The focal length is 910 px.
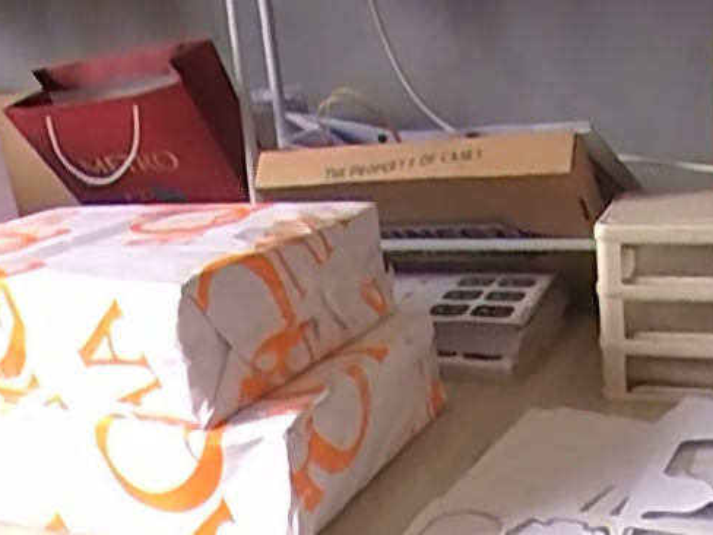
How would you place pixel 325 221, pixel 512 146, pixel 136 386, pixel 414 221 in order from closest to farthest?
pixel 136 386
pixel 325 221
pixel 512 146
pixel 414 221

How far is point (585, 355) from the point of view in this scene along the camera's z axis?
1.031m

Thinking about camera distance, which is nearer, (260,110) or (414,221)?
(414,221)

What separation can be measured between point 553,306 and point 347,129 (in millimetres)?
336

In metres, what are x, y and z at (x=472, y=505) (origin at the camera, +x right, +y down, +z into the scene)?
(0.097, 0.198, 0.763)

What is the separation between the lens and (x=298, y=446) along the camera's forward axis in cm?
69.0

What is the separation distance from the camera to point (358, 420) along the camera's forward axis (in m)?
0.777

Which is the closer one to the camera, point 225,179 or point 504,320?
point 504,320

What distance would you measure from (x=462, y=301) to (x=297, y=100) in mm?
436

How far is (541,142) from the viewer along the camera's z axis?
0.972 meters

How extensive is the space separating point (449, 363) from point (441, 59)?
51.2 centimetres

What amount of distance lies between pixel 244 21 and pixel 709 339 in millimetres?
725

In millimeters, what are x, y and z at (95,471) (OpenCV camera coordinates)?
(-222, 174, 773)

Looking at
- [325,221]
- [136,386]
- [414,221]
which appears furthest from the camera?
[414,221]

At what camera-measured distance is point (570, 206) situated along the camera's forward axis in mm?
1011

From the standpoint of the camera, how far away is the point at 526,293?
1.105m

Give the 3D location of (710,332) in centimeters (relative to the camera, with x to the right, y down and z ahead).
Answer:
(33.9, 6.2, 87.9)

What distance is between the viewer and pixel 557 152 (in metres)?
0.950

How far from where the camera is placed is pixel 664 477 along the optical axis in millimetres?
765

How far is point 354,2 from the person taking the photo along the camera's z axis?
1.302 m

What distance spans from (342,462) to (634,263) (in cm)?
38.7

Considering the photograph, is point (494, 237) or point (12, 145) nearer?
point (494, 237)
